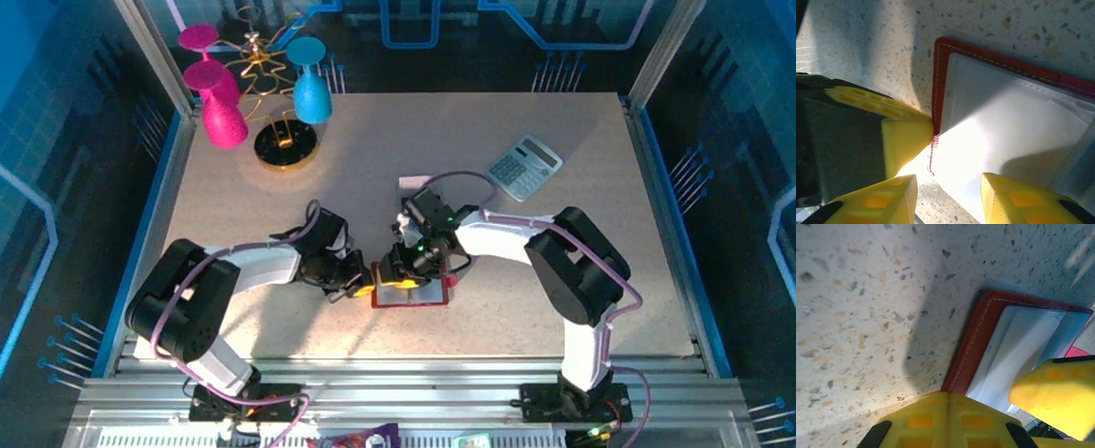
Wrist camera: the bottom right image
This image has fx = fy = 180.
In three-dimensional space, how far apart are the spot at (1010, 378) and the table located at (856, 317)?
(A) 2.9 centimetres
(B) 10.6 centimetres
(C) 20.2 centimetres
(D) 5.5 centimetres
B
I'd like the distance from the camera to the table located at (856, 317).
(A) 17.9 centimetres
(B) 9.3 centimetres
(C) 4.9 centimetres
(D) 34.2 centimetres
C
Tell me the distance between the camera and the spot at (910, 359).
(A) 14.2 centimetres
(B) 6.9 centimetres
B
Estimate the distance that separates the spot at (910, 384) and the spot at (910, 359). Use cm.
1.3 centimetres.
